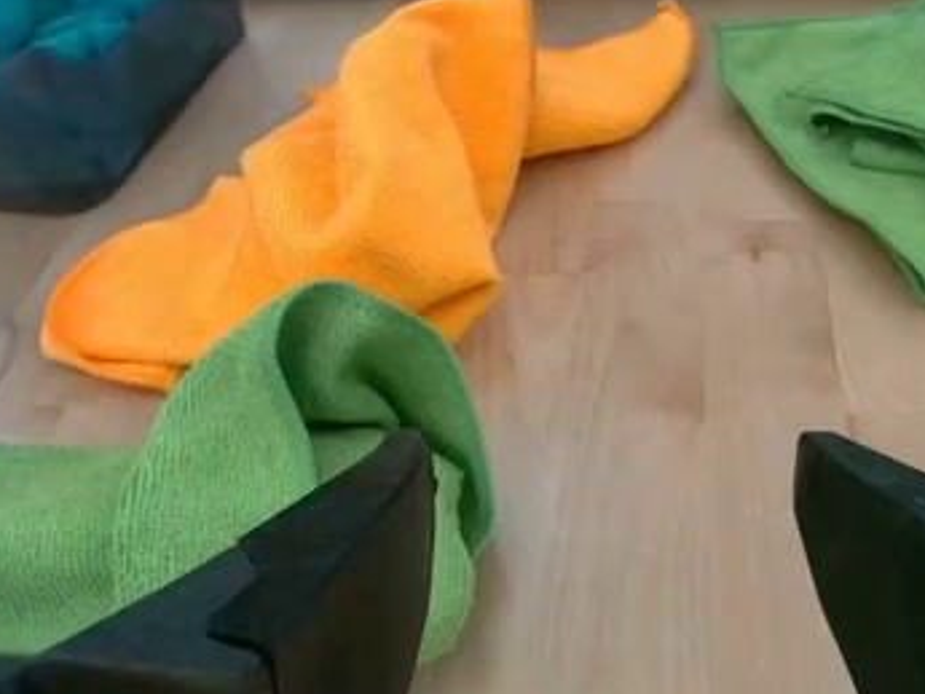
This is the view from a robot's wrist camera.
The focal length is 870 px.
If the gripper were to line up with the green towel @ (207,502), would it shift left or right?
left
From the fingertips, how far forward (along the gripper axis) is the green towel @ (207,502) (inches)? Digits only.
3.9
